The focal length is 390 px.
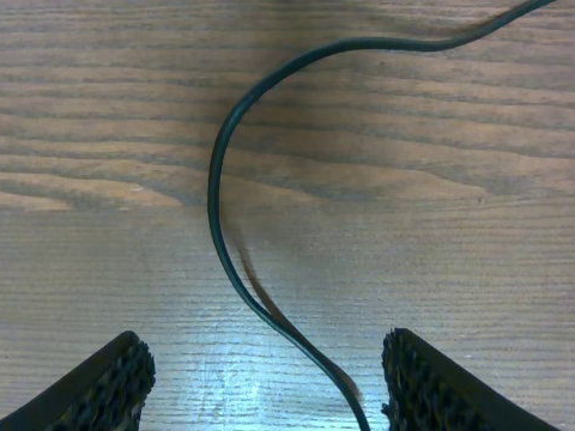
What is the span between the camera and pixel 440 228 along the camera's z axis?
0.205 m

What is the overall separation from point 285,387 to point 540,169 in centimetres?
17.4

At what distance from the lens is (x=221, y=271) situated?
0.667 ft

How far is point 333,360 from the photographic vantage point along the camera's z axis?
0.667 feet

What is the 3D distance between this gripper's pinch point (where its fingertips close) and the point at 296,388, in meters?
0.122

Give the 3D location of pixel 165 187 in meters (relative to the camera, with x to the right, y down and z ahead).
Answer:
(-0.065, -0.015, 0.204)

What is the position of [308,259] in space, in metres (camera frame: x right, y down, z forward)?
(0.011, 0.023, 0.204)

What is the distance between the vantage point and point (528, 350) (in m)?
0.205

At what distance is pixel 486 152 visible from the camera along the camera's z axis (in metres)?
0.207

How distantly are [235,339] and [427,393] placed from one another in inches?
5.65

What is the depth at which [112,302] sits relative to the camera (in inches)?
7.96

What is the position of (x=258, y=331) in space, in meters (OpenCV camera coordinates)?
(-0.016, 0.060, 0.203)

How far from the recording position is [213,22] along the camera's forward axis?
206mm

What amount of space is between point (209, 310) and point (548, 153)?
0.194 meters

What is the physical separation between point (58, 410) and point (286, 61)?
0.622 feet

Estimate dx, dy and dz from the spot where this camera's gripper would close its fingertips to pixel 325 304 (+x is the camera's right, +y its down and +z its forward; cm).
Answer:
(2.6, 1.2, 10.9)

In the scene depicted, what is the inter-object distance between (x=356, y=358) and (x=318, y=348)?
0.020 m

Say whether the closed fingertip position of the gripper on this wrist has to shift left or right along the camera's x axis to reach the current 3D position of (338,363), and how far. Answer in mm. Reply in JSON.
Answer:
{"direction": "right", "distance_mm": 33}

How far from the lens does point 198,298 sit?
0.665 feet

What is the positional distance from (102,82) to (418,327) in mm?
213

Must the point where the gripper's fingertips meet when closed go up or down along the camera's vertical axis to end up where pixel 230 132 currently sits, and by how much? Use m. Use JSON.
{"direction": "up", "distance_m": 0.078}

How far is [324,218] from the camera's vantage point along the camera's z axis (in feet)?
0.672
